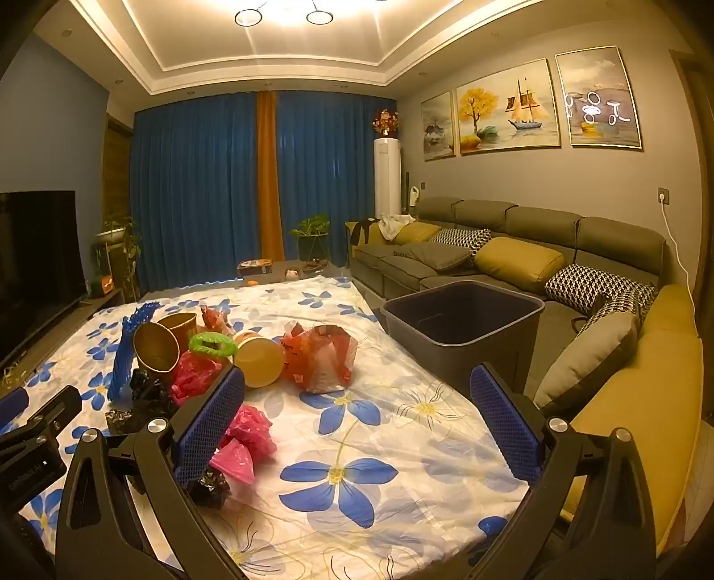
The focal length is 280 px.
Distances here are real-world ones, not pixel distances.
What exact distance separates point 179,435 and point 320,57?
11.576ft

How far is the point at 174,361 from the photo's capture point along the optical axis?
0.30m

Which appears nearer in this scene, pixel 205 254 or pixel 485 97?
pixel 485 97

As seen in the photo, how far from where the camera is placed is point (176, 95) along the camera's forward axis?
2.16m

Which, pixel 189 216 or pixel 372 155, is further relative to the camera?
pixel 372 155

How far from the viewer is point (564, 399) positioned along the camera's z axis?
0.44m

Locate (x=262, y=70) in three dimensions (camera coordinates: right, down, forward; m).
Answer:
(-1.066, -2.567, 2.294)

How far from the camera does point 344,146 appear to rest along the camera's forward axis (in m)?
3.27

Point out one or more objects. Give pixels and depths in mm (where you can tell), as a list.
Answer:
- red bag (321,357): 358 mm
- green ring (212,345)

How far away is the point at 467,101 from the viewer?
6.949ft

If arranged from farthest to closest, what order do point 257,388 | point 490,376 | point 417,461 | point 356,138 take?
point 356,138
point 257,388
point 417,461
point 490,376

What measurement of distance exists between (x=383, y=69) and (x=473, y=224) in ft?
7.60

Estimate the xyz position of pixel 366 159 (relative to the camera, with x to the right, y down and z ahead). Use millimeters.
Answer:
(154, -1775, 3422)

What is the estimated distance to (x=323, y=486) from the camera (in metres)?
0.20

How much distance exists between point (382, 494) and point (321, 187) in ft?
11.51

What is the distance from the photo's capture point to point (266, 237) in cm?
322.8

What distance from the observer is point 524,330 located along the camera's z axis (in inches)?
14.21

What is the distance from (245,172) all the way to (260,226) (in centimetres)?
72.0
